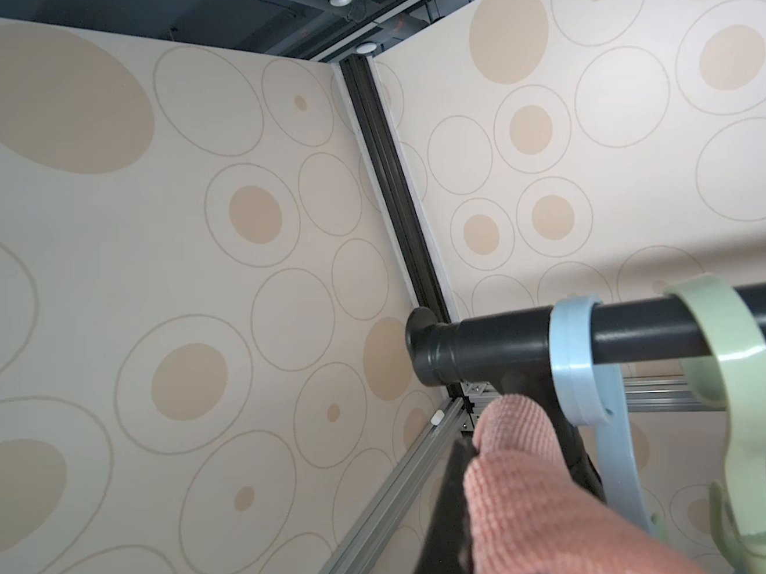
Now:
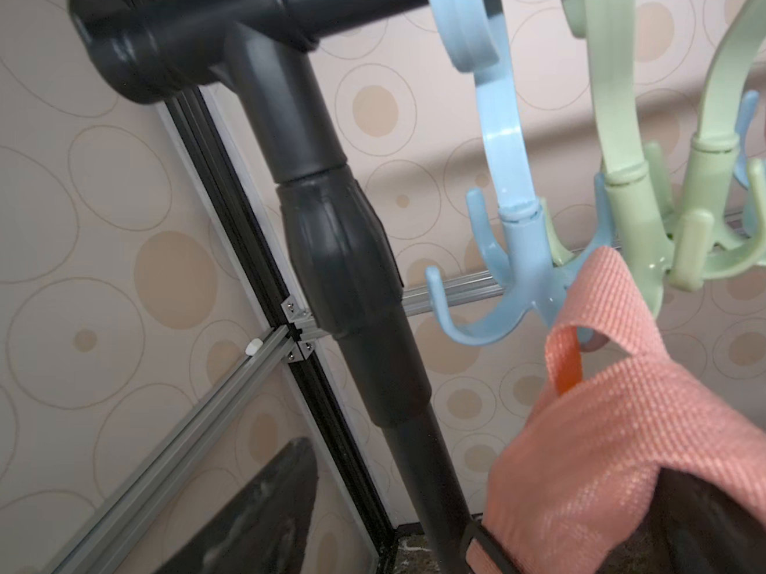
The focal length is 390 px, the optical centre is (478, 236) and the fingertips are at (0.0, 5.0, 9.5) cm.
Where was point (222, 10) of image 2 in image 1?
[504, 350]
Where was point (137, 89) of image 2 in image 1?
[435, 378]
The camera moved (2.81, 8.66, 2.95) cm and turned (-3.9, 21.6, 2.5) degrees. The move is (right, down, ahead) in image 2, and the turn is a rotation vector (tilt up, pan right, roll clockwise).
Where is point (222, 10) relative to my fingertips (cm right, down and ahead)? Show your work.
Same point in image 1: (504, 350)
Lens distortion: small
Corrected for the turn = (504, 350) rotated by (3.9, -21.6, -2.5) degrees = (358, 328)
Parallax in y = 328 - 10 = 318 px
Pixels from centre = 328 - 236 = 92 px
Depth = (focal length · move down - pixels from centre · move ahead) / parallax = (390 · 8.66 - 92 · 2.95) / 318 = (3377.4 - 271.4) / 318 = 3106 / 318 = 9.8 cm
Right of the camera ≈ -6.4 cm
Down from the camera ≈ -5.3 cm
From the fingertips = (right, down, depth) - fingertips = (-6.4, -5.3, 9.8) - (0.0, 5.0, 9.5) = (-6.4, -10.3, 0.3) cm
Between the fingers? no
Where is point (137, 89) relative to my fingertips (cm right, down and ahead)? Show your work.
Same point in image 1: (435, 378)
Lens distortion: small
Corrected for the turn = (435, 378) rotated by (3.9, -21.6, -2.5) degrees = (281, 369)
Parallax in y = 369 - 89 = 280 px
Pixels from centre = 369 - 236 = 133 px
Depth = (focal length · move down - pixels from centre · move ahead) / parallax = (390 · 8.66 - 133 · 2.95) / 280 = (3377.4 - 392.35) / 280 = 2985.05 / 280 = 10.7 cm
Right of the camera ≈ -9.4 cm
Down from the camera ≈ -3.8 cm
From the fingertips = (right, down, depth) - fingertips = (-9.4, -3.8, 10.7) - (0.0, 5.0, 9.5) = (-9.4, -8.8, 1.2) cm
Between the fingers? no
